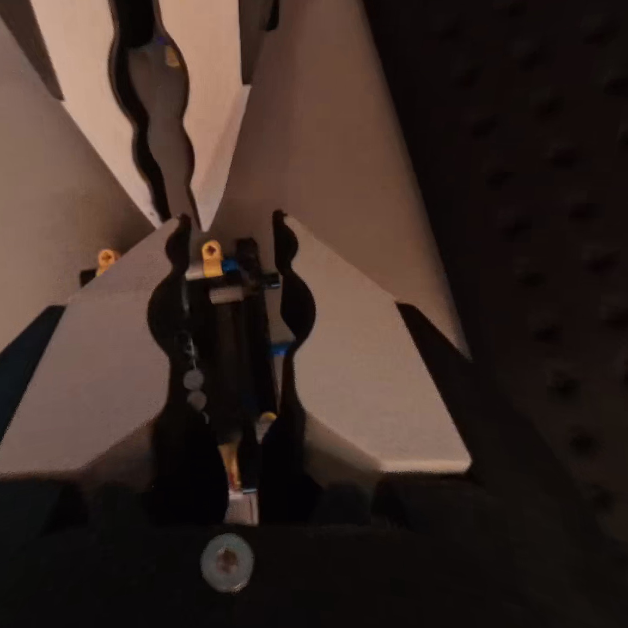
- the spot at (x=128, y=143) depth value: 144mm
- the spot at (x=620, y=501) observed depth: 197mm
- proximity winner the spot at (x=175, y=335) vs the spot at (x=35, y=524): the spot at (x=35, y=524)
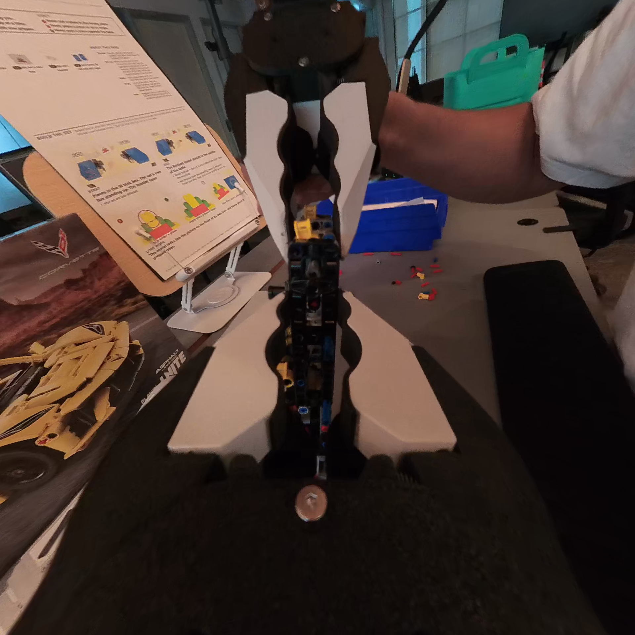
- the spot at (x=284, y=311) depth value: 120mm
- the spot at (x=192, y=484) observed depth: 56mm
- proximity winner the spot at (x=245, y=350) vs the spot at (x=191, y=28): the spot at (x=245, y=350)
